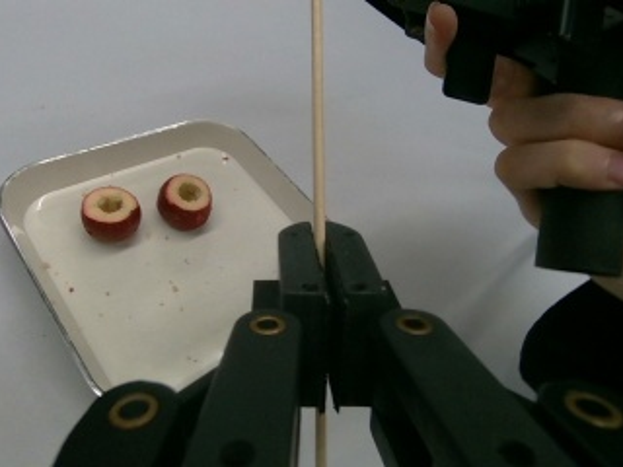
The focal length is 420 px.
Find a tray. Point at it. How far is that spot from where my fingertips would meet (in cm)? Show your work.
Where the fingertips would meet: pixel (308, 261), depth ≈ 11.4 cm
Tray: pixel (43, 179), depth ≈ 22.7 cm
Forward = object depth − fingertip depth = 22.7 − 11.4 = 11.3 cm
Right of the fingertips ≈ -13.3 cm
Down from the fingertips ≈ -3.7 cm
Distance = √(forward² + right² + down²) = √(11.3² + (-13.3)² + (-3.7)²) = 17.8 cm
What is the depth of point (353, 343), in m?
0.077
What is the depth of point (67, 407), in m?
0.172
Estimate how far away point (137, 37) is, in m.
0.356
